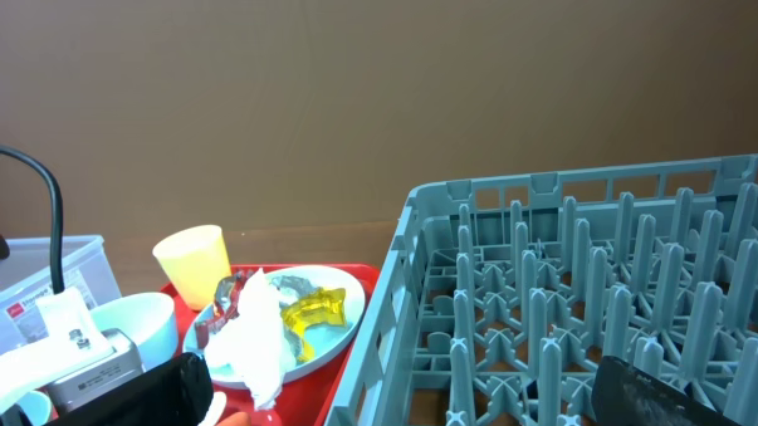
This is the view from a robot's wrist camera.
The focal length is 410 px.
(1) From the camera's view, which side of the gripper, right or left, is opposite the side the white tissue is on? Format: JSON
Solution: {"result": "right"}
(2) To centre the white tissue in the next shot, should the wrist yaw left or right? Format: JSON
Solution: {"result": "left"}
(3) If the photo were a map with north at the top, would the yellow cup be north of the white tissue? Format: JSON
Solution: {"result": "yes"}
(4) If someone looks at a mirrored copy of this photo, which side, left or right, should they search for the yellow cup? Format: JSON
Solution: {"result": "right"}
